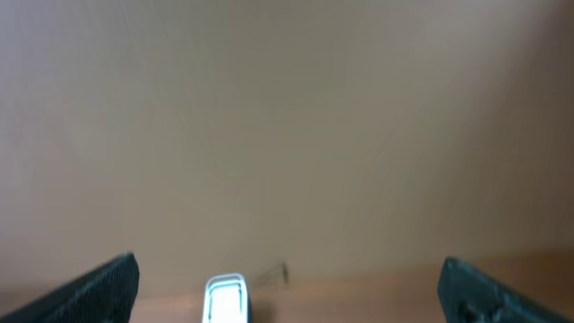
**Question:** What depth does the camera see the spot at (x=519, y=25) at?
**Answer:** The camera is separated from the spot at (x=519, y=25) by 458 mm.

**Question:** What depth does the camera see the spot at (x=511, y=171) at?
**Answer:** The camera is separated from the spot at (x=511, y=171) by 586 mm.

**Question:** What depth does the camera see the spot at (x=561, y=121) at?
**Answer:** The camera is separated from the spot at (x=561, y=121) by 534 mm.

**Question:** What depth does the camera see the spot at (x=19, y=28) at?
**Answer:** The camera is separated from the spot at (x=19, y=28) by 488 mm.

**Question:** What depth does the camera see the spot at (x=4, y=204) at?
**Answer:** The camera is separated from the spot at (x=4, y=204) by 653 mm.

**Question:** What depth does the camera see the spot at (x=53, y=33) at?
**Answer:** The camera is separated from the spot at (x=53, y=33) by 490 mm.

